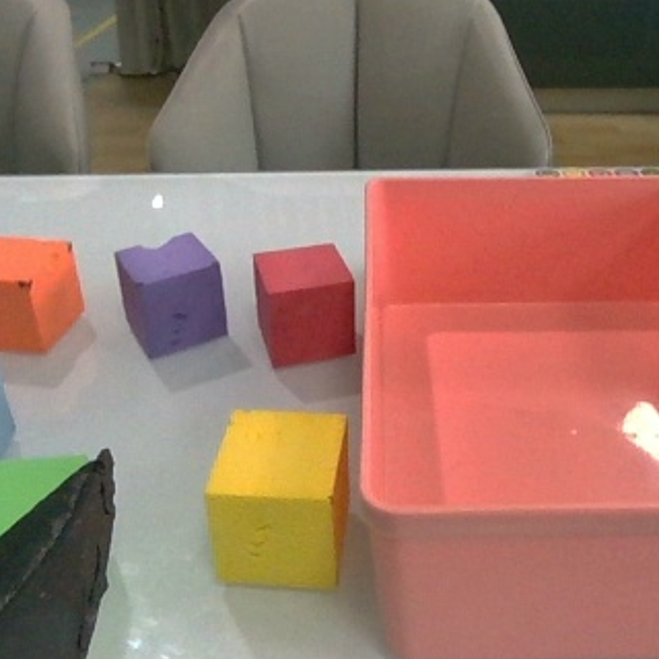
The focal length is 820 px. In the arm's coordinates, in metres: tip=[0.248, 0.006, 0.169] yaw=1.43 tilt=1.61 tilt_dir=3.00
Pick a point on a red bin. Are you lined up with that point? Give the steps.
Red bin: pixel (600, 590)
Where the gripper would land if lowered vertically: below the image
Offset right in the image ~ 0.085 m
Offset up in the image ~ 0.160 m
Image right, in the arm's axes = (cos(yaw), sin(yaw)) = (cos(1.43), sin(1.43)) = (0.140, 0.990)
Image up, in the arm's axes = (-sin(yaw), cos(yaw)) = (-0.990, 0.140)
Move = offset right * image right + offset up * image up = 0.085 * (0.140, 0.990) + 0.160 * (-0.990, 0.140) = (-0.147, 0.107) m
Goal = tip + move = (0.248, 0.006) + (-0.147, 0.107) = (0.101, 0.113) m
Length of the move = sqrt((-0.147)**2 + 0.107**2) = 0.182 m
Lined up (within 0.02 m)? 0.182 >= 0.02, so no
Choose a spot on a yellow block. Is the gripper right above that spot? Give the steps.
Yellow block: pixel (281, 497)
Where the gripper would land if lowered vertically: below the image
Offset right in the image ~ -0.048 m
Offset up in the image ~ 0.207 m
Image right, in the arm's axes = (cos(yaw), sin(yaw)) = (cos(1.43), sin(1.43)) = (0.140, 0.990)
Image up, in the arm's axes = (-sin(yaw), cos(yaw)) = (-0.990, 0.140)
Move = offset right * image right + offset up * image up = -0.048 * (0.140, 0.990) + 0.207 * (-0.990, 0.140) = (-0.212, -0.019) m
Goal = tip + move = (0.248, 0.006) + (-0.212, -0.019) = (0.036, -0.013) m
Length of the move = sqrt((-0.212)**2 + (-0.019)**2) = 0.213 m
Lined up (within 0.02 m)? 0.213 >= 0.02, so no
